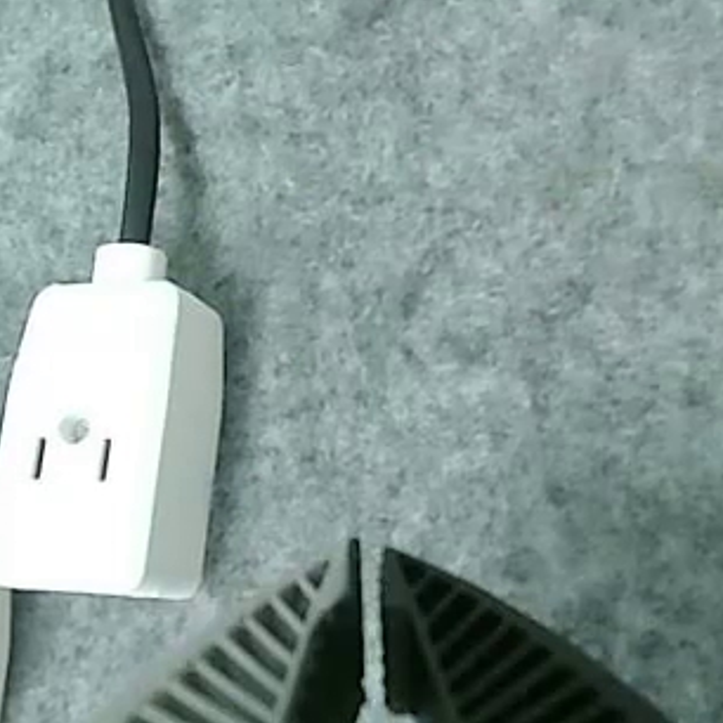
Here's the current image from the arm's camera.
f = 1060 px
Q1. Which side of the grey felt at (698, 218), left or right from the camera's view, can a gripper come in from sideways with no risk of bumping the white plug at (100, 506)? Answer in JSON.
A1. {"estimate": "right"}

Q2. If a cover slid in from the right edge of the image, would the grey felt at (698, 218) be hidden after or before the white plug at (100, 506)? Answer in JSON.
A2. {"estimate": "before"}

